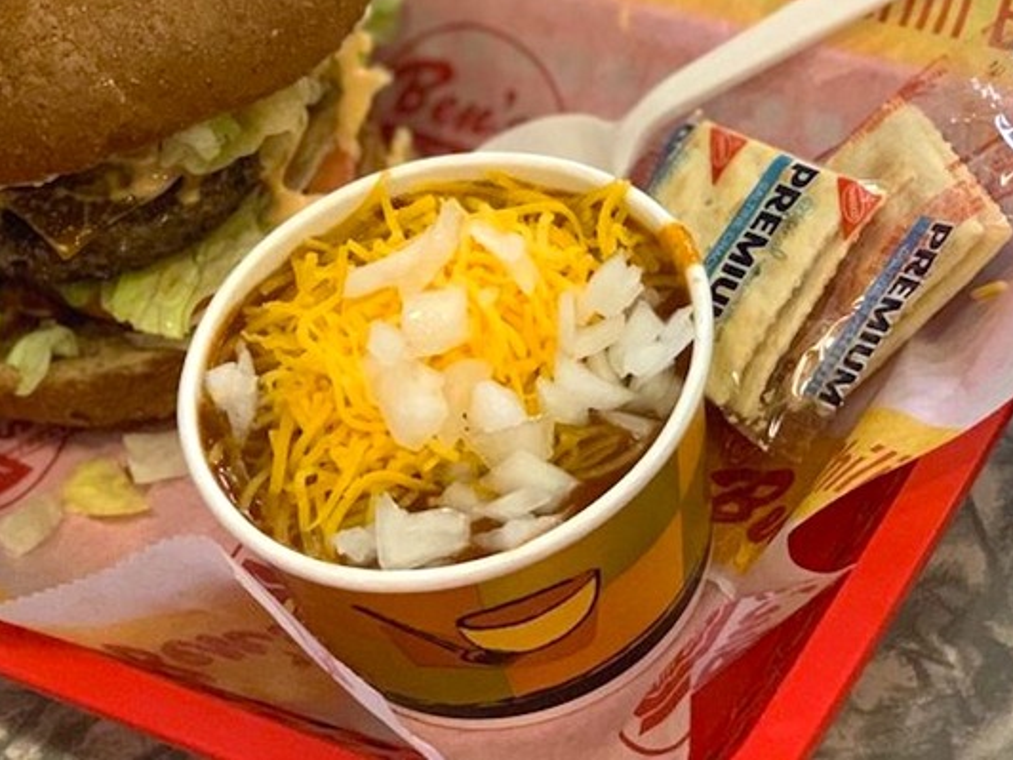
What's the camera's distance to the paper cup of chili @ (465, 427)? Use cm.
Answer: About 46.3 cm
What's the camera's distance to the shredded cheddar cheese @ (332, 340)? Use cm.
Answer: About 47.5 cm
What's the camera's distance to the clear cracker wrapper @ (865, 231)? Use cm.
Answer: About 50.5 cm
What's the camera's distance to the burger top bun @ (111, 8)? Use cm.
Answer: About 52.3 cm
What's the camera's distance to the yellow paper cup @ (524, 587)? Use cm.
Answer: About 46.1 cm
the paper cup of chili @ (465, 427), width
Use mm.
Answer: About 101 mm
